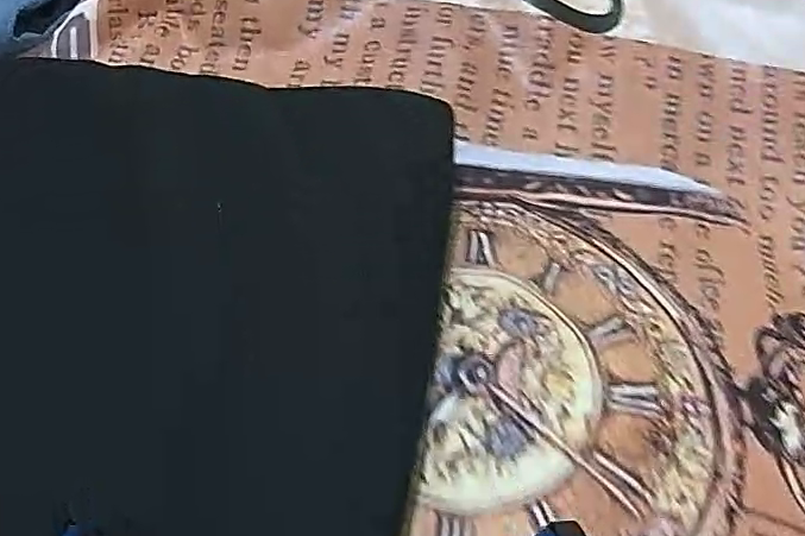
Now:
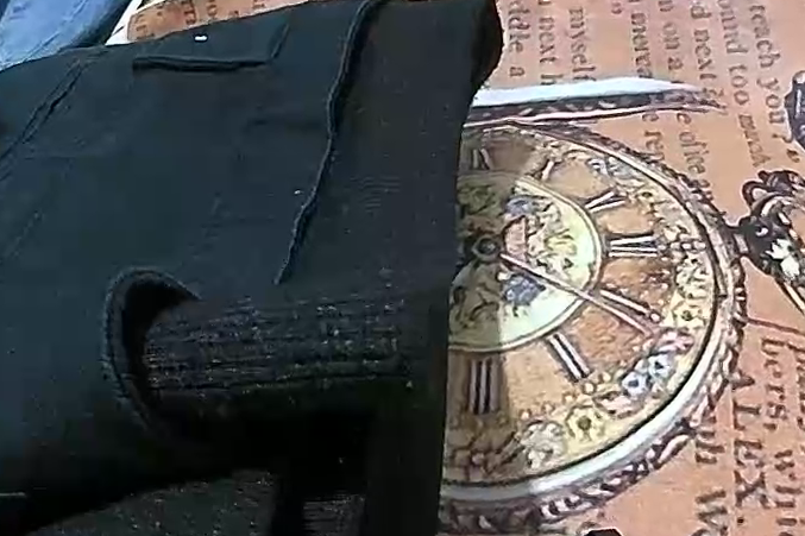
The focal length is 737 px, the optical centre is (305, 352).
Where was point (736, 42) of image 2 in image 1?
[773, 149]
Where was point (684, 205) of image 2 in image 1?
[692, 350]
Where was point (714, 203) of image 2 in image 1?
[723, 354]
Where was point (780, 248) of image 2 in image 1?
[784, 415]
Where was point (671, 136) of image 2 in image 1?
[687, 252]
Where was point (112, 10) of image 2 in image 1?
out of view
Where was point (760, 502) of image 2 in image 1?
out of view
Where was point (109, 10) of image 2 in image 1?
out of view
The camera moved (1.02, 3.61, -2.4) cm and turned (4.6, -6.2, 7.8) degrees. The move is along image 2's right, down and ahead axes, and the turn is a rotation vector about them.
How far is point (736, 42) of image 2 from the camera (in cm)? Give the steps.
Same point in image 1: (773, 149)
Lens distortion: too large to triangulate
Estimated depth ≈ 20.0 cm
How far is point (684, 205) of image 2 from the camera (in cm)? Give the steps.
Same point in image 1: (692, 350)
Lens distortion: too large to triangulate
Estimated depth ≈ 17.3 cm
